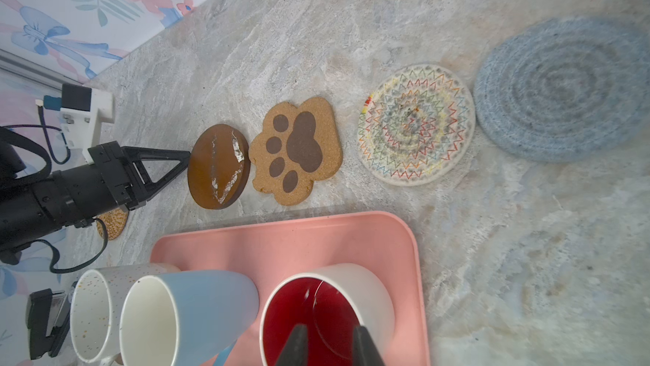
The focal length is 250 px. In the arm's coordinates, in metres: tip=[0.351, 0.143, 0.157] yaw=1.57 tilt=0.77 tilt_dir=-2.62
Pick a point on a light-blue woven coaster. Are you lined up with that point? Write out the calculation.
Light-blue woven coaster: pixel (564, 88)
Going straight down, the gripper lands at: (403, 288)
Offset right in the image ≈ 0.126 m
Offset up in the image ≈ 0.142 m
Image right, in the arm's axes = (cos(yaw), sin(yaw)) = (cos(1.57), sin(1.57)) = (0.001, 1.000)
Image up, in the arm's axes = (-sin(yaw), cos(yaw)) = (-1.000, 0.001)
Move = offset right · image right + offset up · image up = 0.126 · (0.001, 1.000) + 0.142 · (-1.000, 0.001) = (-0.142, 0.126) m
Target = tip + move = (0.351, 0.143) + (-0.142, 0.126) = (0.209, 0.269) m
Distance to move = √((-0.142)² + 0.126²) = 0.190 m
Lined up (within 0.02 m)? 0.190 ≥ 0.02, so no
